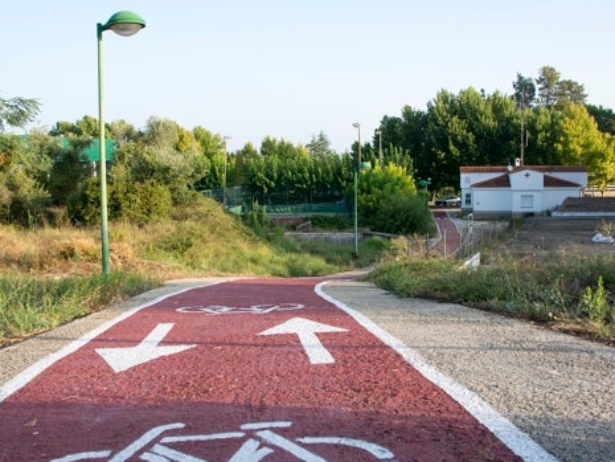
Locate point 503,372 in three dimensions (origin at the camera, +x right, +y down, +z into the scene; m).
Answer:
(1.46, 1.06, 5.00)

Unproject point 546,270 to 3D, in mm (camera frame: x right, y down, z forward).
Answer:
(3336, 553, 9317)

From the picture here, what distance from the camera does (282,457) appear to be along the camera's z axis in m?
3.41

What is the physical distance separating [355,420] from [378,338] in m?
2.43

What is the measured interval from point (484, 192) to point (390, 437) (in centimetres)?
5997

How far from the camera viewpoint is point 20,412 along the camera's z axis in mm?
4236

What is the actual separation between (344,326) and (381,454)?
12.0ft

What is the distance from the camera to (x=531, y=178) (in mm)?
59605

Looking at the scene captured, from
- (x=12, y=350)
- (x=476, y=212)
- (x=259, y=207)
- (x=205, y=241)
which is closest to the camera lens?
(x=12, y=350)

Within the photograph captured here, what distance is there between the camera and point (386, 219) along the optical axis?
158 feet

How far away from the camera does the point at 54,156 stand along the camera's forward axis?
30.7m

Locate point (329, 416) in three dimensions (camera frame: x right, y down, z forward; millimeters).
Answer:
(135, 1112, 4015)

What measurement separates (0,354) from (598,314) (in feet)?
18.9

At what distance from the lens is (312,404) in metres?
4.26

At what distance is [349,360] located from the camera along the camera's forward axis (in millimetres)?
5422

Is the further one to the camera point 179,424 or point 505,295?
point 505,295

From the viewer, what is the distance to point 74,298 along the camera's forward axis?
836cm

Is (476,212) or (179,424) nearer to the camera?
(179,424)

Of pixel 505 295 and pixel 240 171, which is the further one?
pixel 240 171

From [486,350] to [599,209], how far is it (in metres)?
50.2

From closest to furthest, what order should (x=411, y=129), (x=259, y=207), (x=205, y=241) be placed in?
(x=205, y=241), (x=259, y=207), (x=411, y=129)

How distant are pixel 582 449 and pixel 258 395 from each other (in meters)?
2.03

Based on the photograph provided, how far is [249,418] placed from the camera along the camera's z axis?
400 cm
